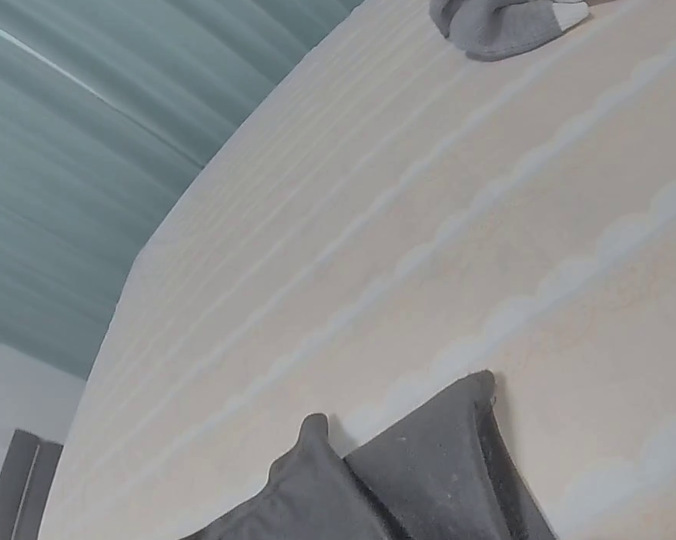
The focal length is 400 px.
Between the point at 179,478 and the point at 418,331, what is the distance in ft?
0.808

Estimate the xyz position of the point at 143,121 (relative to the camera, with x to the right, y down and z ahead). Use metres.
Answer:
(-0.732, -0.596, 1.455)

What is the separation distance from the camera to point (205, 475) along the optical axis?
0.857 feet

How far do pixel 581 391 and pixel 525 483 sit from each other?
0.038 metres

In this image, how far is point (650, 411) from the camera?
10.1 centimetres

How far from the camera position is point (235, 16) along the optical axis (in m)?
1.282

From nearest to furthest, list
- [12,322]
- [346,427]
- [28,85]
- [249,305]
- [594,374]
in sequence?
1. [594,374]
2. [346,427]
3. [249,305]
4. [28,85]
5. [12,322]

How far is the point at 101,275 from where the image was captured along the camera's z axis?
1.870 metres

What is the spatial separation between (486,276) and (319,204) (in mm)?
220

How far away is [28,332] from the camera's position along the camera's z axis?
6.588 feet

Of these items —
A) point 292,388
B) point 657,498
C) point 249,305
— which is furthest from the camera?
point 249,305

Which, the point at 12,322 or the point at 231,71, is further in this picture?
the point at 12,322

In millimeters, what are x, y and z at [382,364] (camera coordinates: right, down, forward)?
(23, 47, 199)

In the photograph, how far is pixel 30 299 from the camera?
188.7 cm

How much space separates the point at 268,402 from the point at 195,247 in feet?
1.690

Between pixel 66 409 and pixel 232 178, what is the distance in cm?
222.1

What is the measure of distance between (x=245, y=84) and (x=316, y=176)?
118.8cm

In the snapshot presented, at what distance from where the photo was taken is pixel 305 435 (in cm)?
19.2

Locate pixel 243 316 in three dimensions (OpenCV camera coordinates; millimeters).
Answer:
(-87, 41, 361)

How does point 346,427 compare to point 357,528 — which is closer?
point 357,528

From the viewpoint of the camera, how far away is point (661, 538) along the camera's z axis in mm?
76

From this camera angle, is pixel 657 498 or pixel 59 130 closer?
pixel 657 498

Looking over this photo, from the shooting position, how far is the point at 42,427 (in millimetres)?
1890
